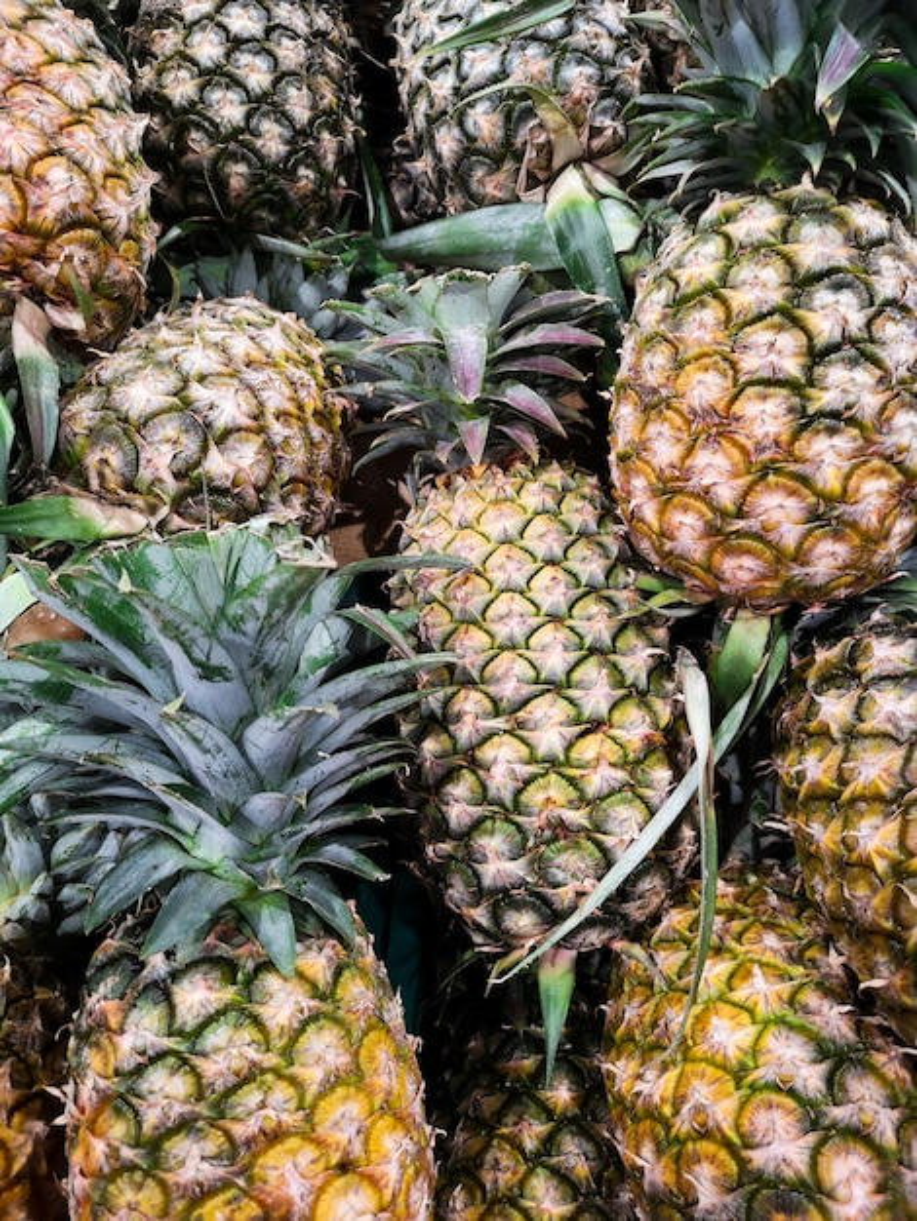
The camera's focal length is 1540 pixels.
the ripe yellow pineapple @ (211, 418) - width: 0.124 meters
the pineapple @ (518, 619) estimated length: 0.279 meters
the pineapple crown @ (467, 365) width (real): 0.112 meters
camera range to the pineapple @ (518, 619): 0.621 meters
